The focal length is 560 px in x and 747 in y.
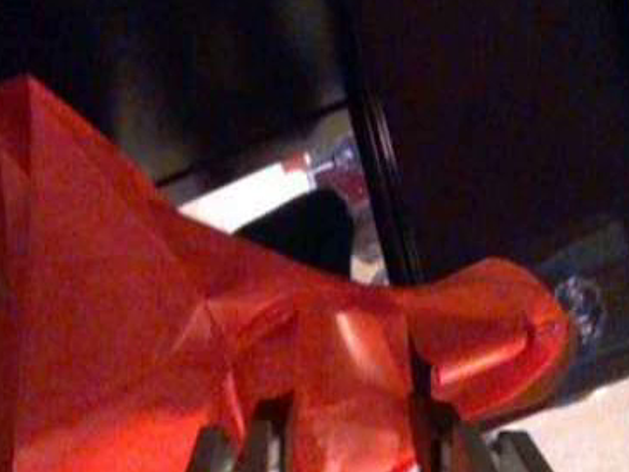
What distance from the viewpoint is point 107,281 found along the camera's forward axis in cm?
21.0

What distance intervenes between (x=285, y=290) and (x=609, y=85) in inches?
9.33

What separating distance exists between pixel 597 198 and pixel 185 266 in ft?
0.829

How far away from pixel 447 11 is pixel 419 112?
56 millimetres

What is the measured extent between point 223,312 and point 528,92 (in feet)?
0.811

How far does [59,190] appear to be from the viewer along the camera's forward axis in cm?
22.2

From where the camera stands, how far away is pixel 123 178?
227 mm

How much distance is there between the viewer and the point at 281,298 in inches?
8.06

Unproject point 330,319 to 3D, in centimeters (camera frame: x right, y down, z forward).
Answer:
(0.6, 2.2, 19.9)

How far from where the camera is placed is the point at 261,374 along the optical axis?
0.202 meters

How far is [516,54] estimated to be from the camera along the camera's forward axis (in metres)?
0.364

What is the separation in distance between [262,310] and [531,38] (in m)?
0.251

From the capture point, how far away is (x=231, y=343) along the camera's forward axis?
8.05 inches

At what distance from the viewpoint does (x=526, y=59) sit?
0.360 m

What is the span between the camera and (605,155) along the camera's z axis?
13.08 inches

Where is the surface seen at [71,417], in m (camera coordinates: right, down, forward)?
(-0.085, 0.047, 0.198)

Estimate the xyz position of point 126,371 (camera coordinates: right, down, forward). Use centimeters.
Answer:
(-6.6, 3.6, 20.0)
